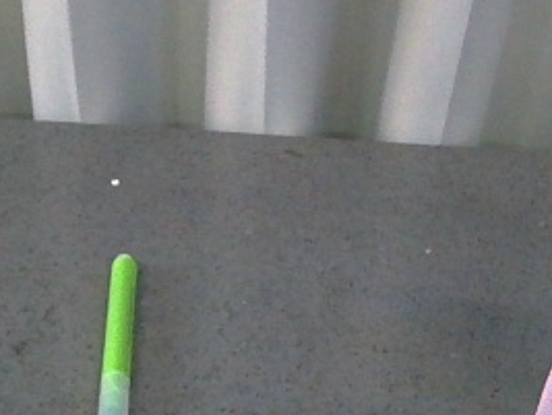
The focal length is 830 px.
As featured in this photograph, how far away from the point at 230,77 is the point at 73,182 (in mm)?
150

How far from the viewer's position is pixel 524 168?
2.188 feet

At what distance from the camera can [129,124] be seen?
27.38 inches

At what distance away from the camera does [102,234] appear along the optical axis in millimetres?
555

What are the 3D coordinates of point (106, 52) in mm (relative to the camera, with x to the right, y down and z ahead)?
(-134, -123, 640)

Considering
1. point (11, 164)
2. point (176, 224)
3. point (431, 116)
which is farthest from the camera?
point (431, 116)

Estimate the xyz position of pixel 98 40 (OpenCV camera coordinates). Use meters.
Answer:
(-0.139, -0.130, 0.628)

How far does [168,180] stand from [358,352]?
20.6 centimetres

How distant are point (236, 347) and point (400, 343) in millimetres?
96

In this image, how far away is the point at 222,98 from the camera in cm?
66.7

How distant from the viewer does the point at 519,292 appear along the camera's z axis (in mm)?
544

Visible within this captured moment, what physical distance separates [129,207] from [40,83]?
152 millimetres

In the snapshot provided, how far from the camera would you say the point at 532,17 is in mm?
650

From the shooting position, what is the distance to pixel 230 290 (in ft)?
1.705

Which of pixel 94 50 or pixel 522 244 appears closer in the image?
pixel 522 244

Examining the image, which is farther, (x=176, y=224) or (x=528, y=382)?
(x=176, y=224)

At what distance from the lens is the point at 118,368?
446mm

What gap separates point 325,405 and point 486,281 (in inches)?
6.21

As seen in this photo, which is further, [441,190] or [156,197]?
[441,190]

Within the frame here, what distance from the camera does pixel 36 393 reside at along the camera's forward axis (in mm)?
441

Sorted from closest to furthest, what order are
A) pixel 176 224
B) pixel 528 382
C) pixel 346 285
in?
pixel 528 382
pixel 346 285
pixel 176 224

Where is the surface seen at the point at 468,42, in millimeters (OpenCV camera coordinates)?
(146, -127, 631)
